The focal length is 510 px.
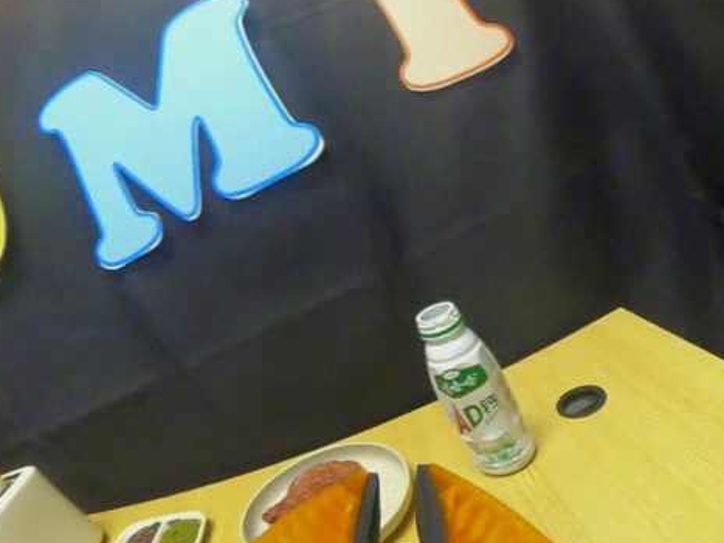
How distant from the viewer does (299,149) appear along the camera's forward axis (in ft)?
1.996

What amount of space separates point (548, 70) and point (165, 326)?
64.3cm

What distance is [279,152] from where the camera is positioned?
609 millimetres

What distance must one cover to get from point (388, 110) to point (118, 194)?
0.371 metres

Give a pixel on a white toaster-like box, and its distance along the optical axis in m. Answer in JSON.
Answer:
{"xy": [22, 539], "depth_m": 0.418}

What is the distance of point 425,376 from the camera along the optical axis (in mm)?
667

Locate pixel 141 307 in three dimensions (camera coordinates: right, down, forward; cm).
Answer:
(-29.6, 5.5, 63.6)

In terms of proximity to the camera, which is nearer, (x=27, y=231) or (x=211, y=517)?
(x=211, y=517)

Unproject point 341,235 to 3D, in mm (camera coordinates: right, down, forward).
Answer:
(-25, -52, 629)

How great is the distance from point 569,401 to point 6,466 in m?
0.885

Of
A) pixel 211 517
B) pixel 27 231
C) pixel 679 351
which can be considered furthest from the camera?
pixel 27 231

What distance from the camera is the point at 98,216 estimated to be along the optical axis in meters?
0.613

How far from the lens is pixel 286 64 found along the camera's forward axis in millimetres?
587

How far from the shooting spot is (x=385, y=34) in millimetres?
583

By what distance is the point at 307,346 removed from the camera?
25.74 inches

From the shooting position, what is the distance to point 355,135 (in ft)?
1.992

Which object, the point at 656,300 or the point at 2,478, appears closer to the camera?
the point at 2,478

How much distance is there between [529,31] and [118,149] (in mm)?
573
